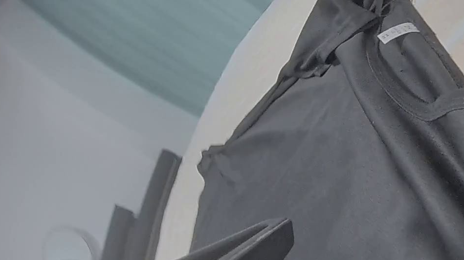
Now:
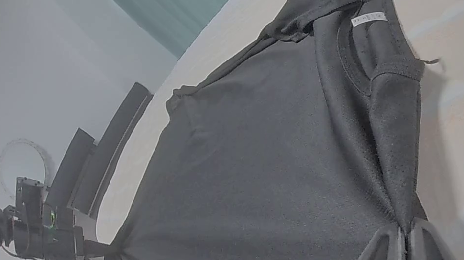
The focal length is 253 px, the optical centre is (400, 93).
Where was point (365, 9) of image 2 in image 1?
[388, 23]
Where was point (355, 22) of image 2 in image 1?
[384, 39]
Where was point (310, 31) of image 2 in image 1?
[333, 61]
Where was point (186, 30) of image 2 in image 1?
[199, 89]
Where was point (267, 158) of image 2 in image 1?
[328, 213]
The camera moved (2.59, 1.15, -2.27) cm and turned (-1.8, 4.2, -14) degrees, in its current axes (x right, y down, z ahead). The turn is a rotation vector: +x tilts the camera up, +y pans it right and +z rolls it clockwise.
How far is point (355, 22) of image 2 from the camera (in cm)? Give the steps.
Match in image 1: (384, 39)
Lens distortion: small
Corrected for the turn = (384, 39) rotated by (1.8, -4.2, 14) degrees = (380, 26)
Parallax in x = 380 − 355 = 25 px
Pixels from centre = 380 − 400 = -20 px
Depth = (focal length × move right − pixels from centre × move ahead) / parallax = (253 × 2.59 − (-20) × (-2.27)) / 25 = (655.27 − 45.4) / 25 = 609.87 / 25 = 24.4 cm
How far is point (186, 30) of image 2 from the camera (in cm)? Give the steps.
Match in image 1: (199, 89)
Lens distortion: too large to triangulate
Depth ≈ 182.7 cm
